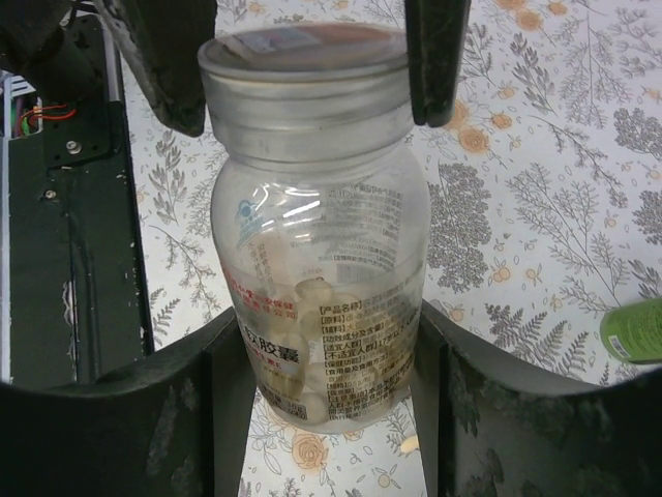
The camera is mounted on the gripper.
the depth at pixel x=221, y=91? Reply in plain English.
In camera coordinates, pixel x=221, y=91 has a depth of 2.6 in.

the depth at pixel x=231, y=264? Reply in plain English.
In camera coordinates, pixel x=231, y=264 has a depth of 3.6 in.

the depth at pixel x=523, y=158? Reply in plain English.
In camera coordinates, pixel x=523, y=158 has a depth of 16.0 in.

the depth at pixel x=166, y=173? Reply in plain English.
In camera coordinates, pixel x=166, y=173 has a depth of 16.5 in.

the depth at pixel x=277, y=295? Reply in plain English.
In camera coordinates, pixel x=277, y=295 has a depth of 3.5 in.

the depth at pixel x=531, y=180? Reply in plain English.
In camera coordinates, pixel x=531, y=180 has a depth of 15.7 in.

